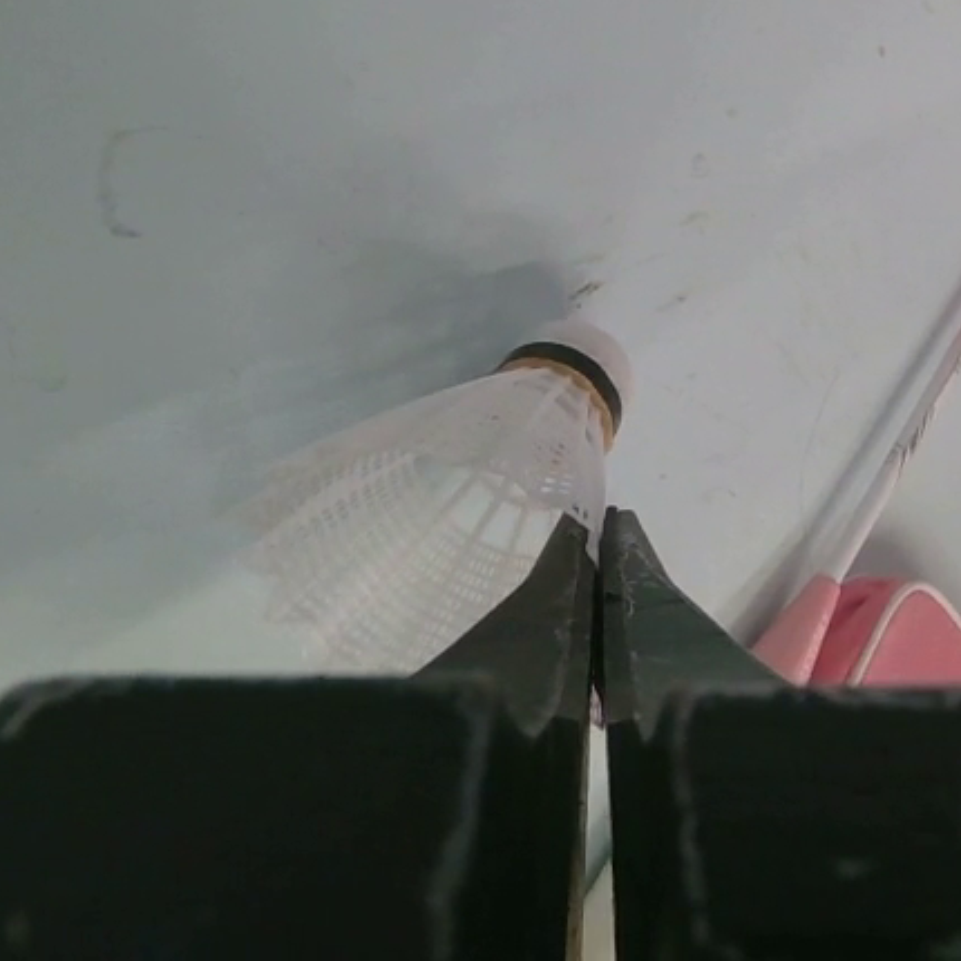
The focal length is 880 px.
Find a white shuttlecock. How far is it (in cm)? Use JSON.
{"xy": [416, 515], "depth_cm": 16.2}
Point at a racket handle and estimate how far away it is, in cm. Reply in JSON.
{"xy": [953, 336], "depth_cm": 31.2}
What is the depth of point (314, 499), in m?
0.158
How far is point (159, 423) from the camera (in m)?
0.142
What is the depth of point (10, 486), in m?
0.130
